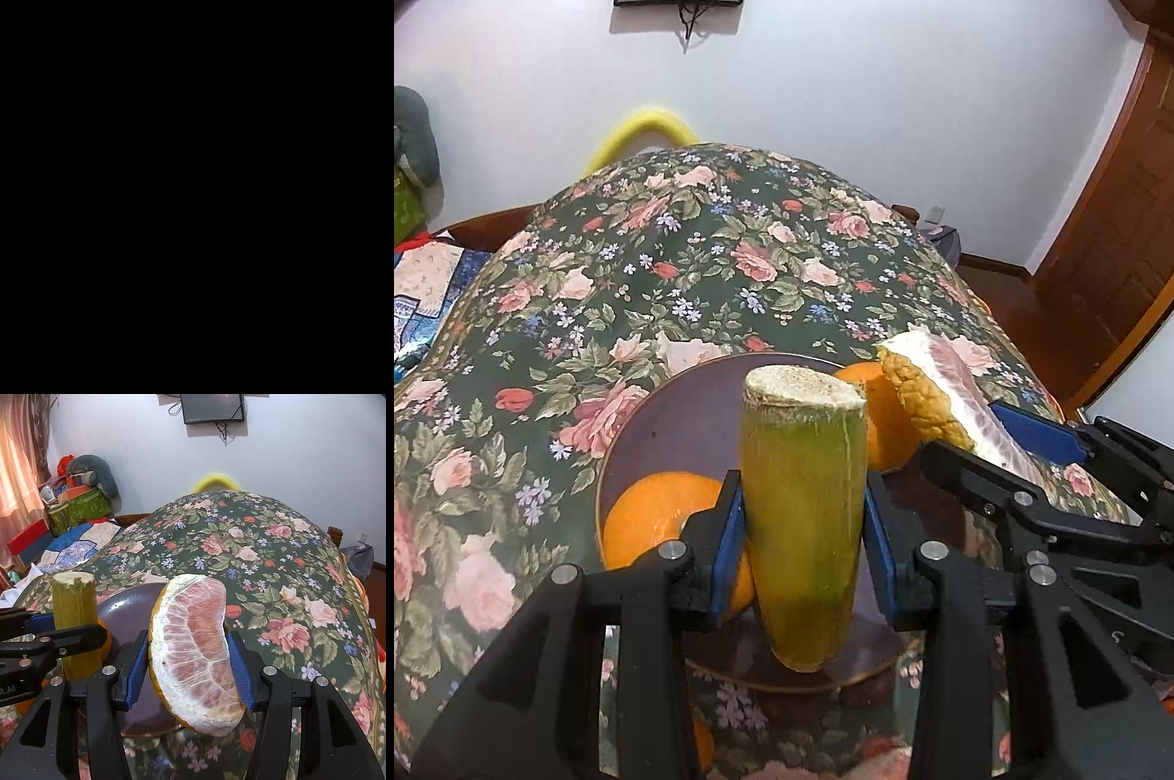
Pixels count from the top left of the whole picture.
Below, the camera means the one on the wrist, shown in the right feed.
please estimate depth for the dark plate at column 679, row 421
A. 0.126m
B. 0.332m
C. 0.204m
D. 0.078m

C

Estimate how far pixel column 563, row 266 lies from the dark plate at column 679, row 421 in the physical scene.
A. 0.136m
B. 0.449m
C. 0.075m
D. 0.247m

D

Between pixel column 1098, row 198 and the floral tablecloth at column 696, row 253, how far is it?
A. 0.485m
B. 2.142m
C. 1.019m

B

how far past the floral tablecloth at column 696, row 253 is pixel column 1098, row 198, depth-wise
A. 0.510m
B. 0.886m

B

